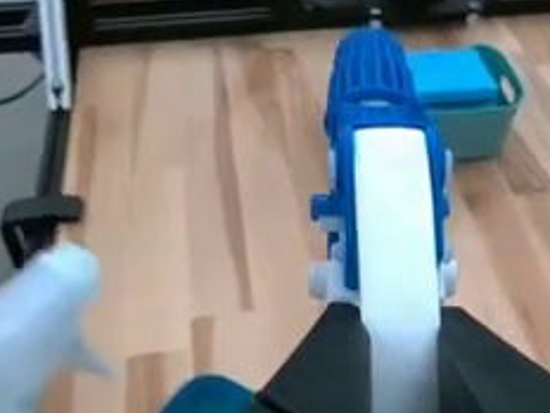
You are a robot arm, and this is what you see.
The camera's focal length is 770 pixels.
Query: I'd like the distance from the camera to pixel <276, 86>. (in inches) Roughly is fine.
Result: I'd estimate 30 inches.
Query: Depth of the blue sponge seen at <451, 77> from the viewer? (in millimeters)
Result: Looks like 628 millimeters.
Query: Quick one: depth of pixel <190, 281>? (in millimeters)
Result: Estimated at 563 millimeters.
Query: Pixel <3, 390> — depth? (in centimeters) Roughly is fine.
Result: Approximately 20 centimeters.
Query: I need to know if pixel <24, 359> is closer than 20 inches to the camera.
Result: Yes.
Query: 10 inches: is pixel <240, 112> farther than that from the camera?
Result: Yes.
